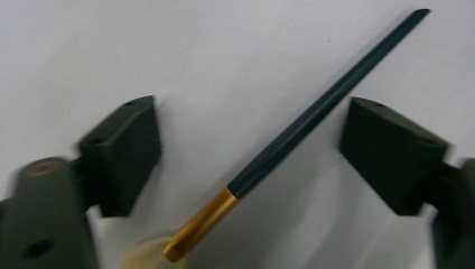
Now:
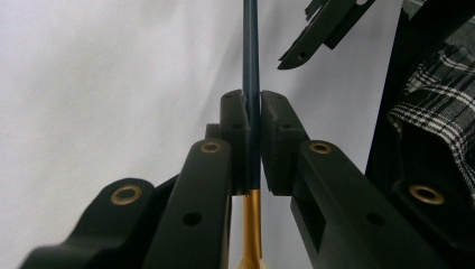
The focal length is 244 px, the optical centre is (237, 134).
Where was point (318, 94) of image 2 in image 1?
out of view
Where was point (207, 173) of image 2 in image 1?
on the gripper
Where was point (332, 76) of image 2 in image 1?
out of view
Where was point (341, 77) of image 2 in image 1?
out of view
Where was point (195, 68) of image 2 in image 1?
out of view
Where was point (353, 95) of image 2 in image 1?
out of view
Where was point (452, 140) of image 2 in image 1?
out of view
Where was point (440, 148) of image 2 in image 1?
out of view
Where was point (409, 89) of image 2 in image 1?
out of view
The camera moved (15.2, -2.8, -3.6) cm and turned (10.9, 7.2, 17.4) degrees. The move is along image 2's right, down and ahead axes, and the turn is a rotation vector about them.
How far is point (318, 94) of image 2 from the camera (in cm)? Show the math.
Same point in image 1: out of view, so can't triangulate
Depth by eye ≈ 17.9 cm
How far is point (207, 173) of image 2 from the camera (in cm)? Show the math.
Same point in image 1: it moves with the camera, so can't triangulate
Depth by eye ≈ 6.9 cm
